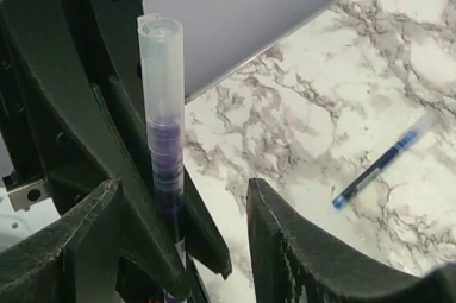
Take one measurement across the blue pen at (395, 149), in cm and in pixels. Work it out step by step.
Actual size: about 14.4 cm
Edges: (334, 208), (432, 115)
Size in the image = sqrt((432 - 334)^2 + (208 - 115)^2) = 135 px
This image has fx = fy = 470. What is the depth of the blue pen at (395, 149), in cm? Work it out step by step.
Depth = focal length * actual size / size in the image = 470 * 14.4 / 135 = 50.1 cm
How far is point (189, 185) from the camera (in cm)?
16.4
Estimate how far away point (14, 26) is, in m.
0.161
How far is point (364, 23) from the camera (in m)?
0.622
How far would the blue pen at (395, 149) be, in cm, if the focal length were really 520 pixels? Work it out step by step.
Depth = focal length * actual size / size in the image = 520 * 14.4 / 135 = 55.5 cm
